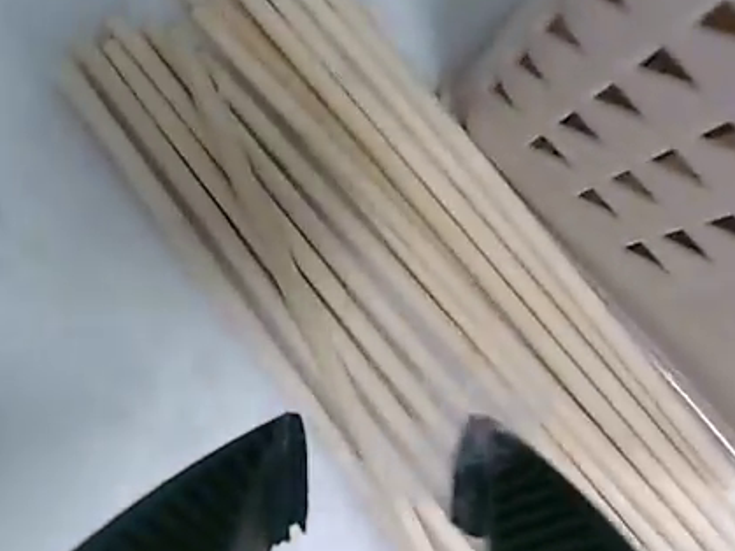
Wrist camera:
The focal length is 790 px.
The distance between the lens and the basket wall at column 714, row 188 is 142 mm.
The distance between the lens and the surface at column 204, row 502 is 108 mm.
distance from the basket wall at column 714, row 188 to the surface at column 60, row 437 is roughly 148 mm
